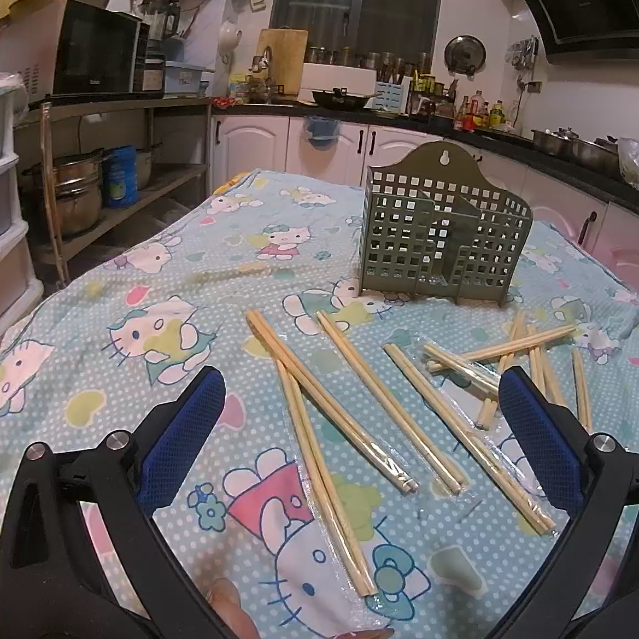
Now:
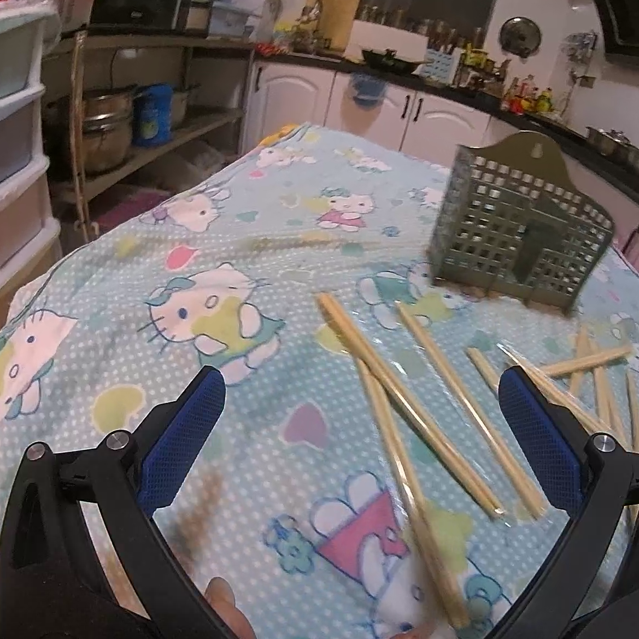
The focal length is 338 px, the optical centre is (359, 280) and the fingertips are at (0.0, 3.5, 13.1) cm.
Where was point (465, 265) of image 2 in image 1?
[385, 274]
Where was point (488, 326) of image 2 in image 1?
[410, 324]
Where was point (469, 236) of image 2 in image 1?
[385, 247]
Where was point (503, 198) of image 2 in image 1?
[420, 208]
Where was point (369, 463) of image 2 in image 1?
[280, 442]
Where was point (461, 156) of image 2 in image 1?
[368, 176]
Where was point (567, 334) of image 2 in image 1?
[500, 323]
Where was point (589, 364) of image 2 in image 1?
[524, 346]
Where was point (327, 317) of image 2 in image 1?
[253, 330]
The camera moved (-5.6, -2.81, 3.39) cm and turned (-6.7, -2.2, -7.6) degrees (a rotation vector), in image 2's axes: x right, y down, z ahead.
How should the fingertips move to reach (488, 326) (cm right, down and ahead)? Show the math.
Match in image 1: (410, 324)
Lens distortion: too large to triangulate
Depth by eye ≈ 27.4 cm
Right of the camera ≈ 11.1 cm
Down from the camera ≈ 4.0 cm
Offset = (right, down, depth) - fingertips = (11.1, 4.0, 27.4) - (0.0, 3.5, 13.1) = (11.1, 0.5, 14.3) cm
Between the fingers? no
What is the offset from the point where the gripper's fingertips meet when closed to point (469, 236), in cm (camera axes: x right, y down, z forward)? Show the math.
Match in image 1: (385, 247)
Lens distortion: too large to triangulate
Depth by eye ≈ 29.0 cm
Right of the camera ≈ 9.9 cm
Down from the camera ≈ -3.9 cm
Offset = (right, down, depth) - fingertips = (9.9, -3.9, 29.0) - (0.0, 3.5, 13.1) = (9.9, -7.4, 15.9) cm
Between the fingers? no
